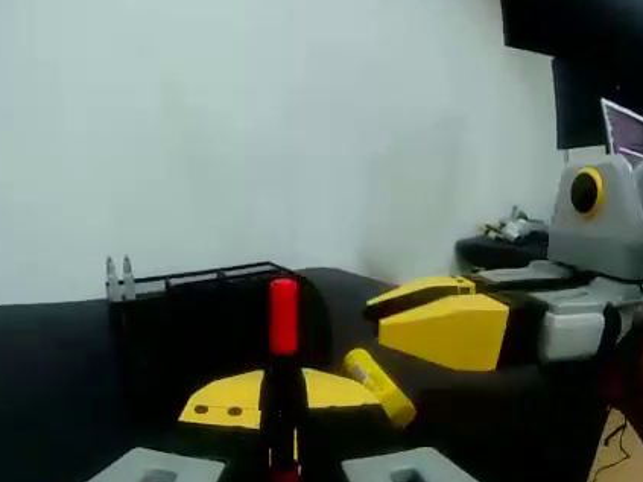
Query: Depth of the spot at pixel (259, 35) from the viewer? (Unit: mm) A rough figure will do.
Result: 625 millimeters
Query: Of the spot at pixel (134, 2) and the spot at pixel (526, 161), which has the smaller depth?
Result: the spot at pixel (134, 2)
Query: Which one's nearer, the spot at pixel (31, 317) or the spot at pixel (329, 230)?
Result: the spot at pixel (31, 317)
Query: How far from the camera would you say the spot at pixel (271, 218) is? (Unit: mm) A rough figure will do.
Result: 723 millimeters
